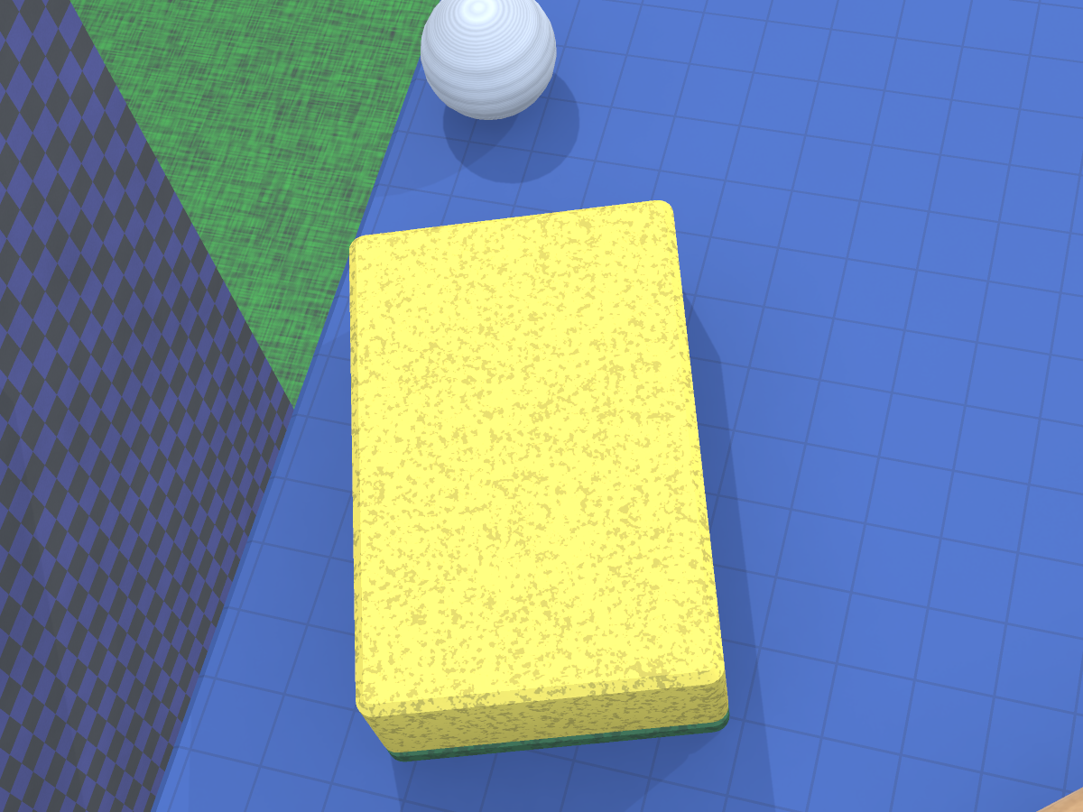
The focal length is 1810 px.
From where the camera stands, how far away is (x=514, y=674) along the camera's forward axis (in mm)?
351

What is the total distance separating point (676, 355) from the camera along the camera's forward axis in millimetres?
378

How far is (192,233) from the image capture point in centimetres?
87.6

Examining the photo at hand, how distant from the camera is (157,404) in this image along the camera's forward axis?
872mm

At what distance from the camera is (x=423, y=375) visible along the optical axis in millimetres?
383

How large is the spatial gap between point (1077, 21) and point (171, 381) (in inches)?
21.40

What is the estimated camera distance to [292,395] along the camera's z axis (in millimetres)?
1134

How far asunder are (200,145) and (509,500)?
2.997 ft

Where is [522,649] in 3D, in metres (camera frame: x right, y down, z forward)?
(-0.004, 0.047, 0.353)

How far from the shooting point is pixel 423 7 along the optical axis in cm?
126.1

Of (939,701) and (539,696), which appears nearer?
(539,696)

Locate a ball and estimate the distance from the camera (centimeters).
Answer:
(488,55), 42.7 centimeters

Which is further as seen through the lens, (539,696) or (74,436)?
(74,436)

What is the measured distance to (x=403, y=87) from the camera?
123.2 cm

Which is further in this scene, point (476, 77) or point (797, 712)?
point (476, 77)

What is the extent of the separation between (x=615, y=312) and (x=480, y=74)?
79 millimetres

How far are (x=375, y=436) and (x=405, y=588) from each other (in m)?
0.035

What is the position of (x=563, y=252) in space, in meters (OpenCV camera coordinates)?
(0.005, -0.033, 0.393)
